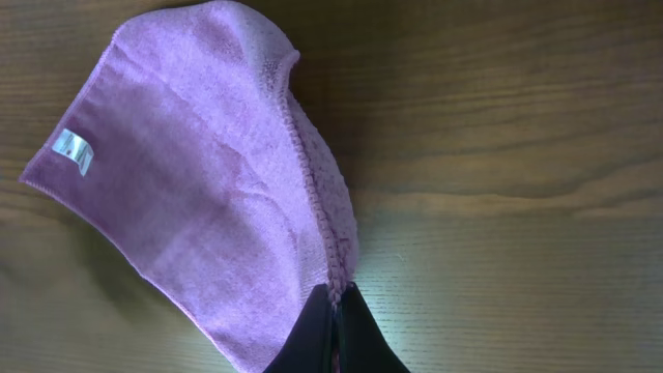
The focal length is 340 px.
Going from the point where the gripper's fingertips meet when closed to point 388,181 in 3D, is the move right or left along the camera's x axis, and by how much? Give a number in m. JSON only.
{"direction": "right", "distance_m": 0.044}

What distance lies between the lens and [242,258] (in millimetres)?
276

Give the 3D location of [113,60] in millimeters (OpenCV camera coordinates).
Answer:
(-171, -99, 264)

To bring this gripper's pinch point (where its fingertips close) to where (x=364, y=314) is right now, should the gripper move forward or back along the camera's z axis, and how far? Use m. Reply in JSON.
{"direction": "back", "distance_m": 0.019}

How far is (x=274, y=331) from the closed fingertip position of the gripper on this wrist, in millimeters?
214

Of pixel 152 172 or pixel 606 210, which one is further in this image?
pixel 152 172

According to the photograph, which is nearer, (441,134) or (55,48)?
(441,134)

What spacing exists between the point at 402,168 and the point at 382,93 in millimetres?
55

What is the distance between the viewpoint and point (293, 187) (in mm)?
240

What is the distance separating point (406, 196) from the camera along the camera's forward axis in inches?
9.67

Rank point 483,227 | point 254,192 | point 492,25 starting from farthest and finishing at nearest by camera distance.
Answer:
point 254,192 → point 483,227 → point 492,25

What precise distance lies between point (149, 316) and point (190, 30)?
249 mm

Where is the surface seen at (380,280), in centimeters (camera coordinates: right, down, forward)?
(4.0, 7.4, 26.0)

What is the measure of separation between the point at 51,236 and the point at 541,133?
419mm

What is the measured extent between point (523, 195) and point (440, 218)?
0.06 metres

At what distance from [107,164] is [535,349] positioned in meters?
0.37

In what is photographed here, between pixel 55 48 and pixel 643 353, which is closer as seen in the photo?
pixel 643 353

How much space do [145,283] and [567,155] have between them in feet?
1.15

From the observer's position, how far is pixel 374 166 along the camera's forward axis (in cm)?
24.6

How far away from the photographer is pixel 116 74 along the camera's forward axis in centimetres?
26.7

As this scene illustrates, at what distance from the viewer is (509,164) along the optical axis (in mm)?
229

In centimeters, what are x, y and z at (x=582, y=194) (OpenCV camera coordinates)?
(17.1, 0.6, 22.4)

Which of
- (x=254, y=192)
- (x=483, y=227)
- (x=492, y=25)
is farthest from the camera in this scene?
(x=254, y=192)

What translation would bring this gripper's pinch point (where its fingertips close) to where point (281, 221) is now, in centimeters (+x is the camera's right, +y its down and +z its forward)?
(-3.6, -0.7, 16.4)

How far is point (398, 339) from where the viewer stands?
26.5 cm

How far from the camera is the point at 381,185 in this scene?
0.25 m

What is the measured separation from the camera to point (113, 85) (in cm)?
27.0
